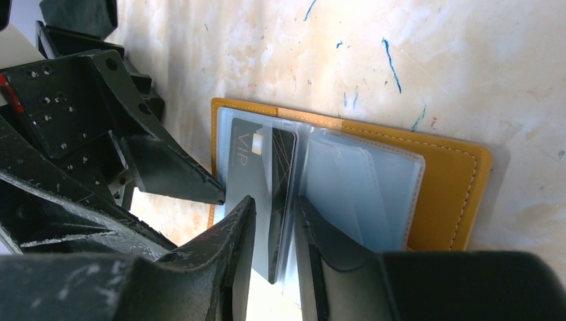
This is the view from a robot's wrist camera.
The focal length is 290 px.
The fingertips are 0.015 m off the work surface.
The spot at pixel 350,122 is 0.000 m above the work surface.
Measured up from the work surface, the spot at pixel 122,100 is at 0.058 m.
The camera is 0.118 m above the work surface.
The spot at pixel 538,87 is 0.000 m above the work surface.
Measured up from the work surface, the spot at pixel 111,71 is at 0.062 m.
